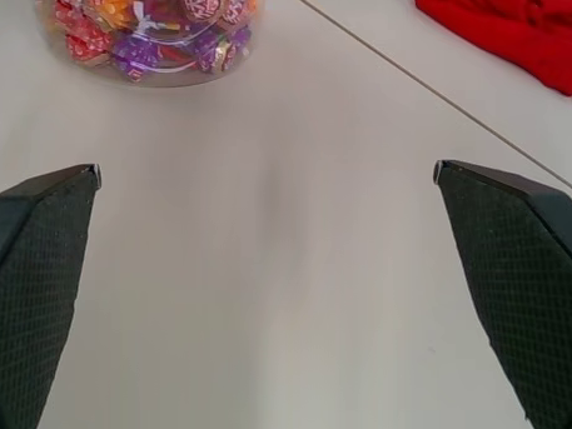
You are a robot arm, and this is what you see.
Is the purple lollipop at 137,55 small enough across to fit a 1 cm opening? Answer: no
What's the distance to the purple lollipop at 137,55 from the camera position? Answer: roughly 24.4 cm
